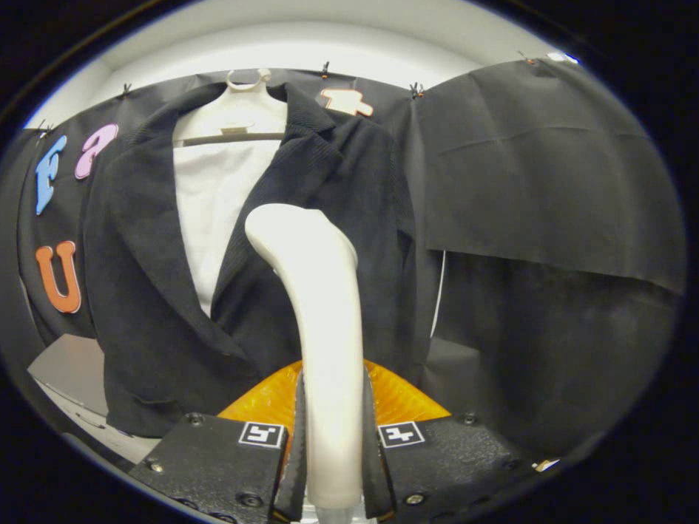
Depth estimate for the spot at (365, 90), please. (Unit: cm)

Approx. 71.6 cm.

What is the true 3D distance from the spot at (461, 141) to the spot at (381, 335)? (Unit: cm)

Approx. 71.3 cm.

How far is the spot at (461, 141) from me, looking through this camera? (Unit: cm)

Approx. 60.1 cm.

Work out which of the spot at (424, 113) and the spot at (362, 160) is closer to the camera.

The spot at (362, 160).

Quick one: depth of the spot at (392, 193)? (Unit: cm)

Approx. 25.9 cm.

